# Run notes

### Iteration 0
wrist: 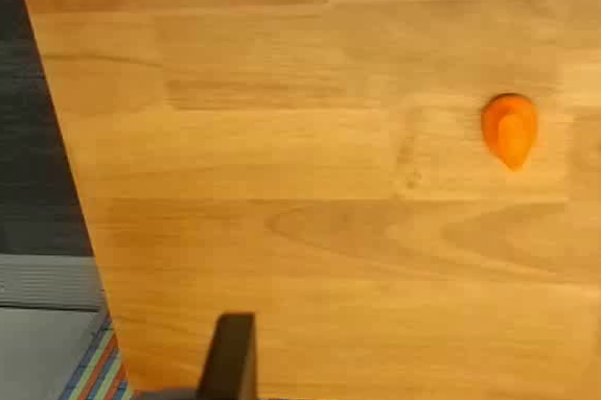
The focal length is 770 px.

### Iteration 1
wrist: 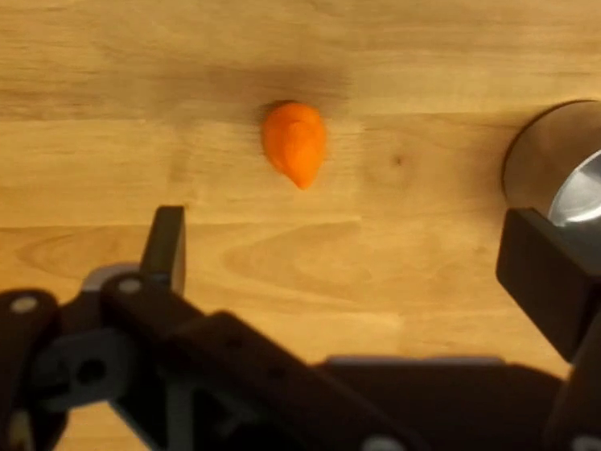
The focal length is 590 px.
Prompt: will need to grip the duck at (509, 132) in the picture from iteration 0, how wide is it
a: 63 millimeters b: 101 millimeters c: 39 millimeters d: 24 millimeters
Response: c: 39 millimeters

